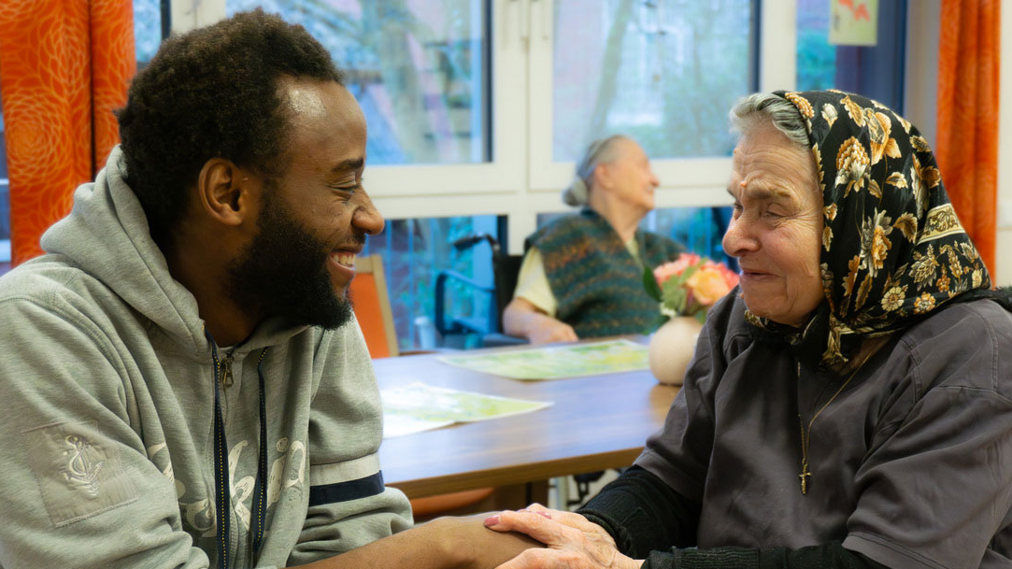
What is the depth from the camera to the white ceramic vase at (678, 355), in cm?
241.6
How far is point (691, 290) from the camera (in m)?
2.459
